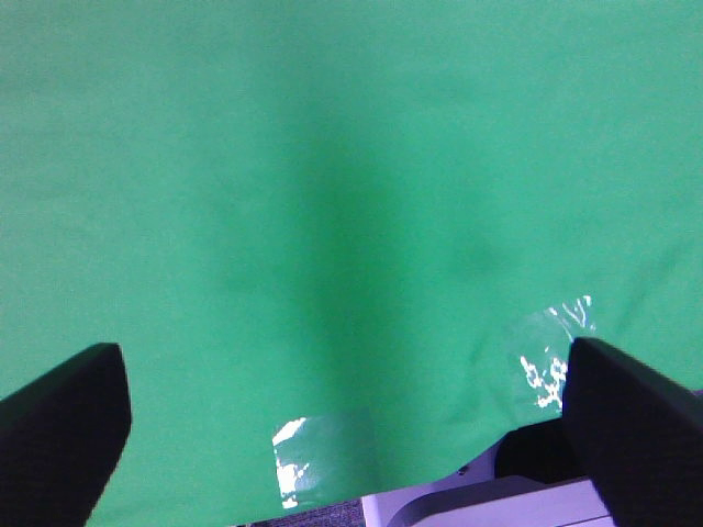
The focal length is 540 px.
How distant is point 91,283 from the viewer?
0.32 meters

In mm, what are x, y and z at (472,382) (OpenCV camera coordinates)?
(77, 90, 341)

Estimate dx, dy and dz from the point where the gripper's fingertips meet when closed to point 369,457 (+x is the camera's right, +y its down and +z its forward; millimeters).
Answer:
(12, 102, 215)

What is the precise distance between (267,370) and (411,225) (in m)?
0.12

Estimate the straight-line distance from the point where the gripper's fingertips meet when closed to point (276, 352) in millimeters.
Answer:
216

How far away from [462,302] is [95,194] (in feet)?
0.75

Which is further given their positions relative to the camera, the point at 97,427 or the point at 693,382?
the point at 693,382

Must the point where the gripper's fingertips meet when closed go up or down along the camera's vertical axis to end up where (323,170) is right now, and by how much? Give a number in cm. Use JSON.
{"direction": "up", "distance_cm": 7.4}

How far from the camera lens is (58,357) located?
0.32 metres

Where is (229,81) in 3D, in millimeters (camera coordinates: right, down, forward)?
(-71, -94, 322)

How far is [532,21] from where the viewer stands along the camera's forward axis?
33.9 centimetres

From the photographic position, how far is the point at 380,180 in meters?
0.33

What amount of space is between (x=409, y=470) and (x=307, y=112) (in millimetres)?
229

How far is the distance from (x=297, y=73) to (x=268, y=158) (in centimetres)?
5.4

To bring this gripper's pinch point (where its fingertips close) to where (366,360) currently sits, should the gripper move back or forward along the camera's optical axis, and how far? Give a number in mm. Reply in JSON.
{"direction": "forward", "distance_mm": 214}

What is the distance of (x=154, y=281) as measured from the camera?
1.055 ft

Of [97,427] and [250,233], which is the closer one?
[97,427]

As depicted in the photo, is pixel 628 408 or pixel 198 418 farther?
pixel 198 418

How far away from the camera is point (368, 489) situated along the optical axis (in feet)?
1.10

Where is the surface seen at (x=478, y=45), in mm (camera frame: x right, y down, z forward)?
(79, -120, 336)

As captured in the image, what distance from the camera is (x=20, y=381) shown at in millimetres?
316

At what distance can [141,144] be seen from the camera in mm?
319

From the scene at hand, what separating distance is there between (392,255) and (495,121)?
0.346 feet

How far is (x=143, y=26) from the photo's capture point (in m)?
0.32

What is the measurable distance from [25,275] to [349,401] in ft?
0.67
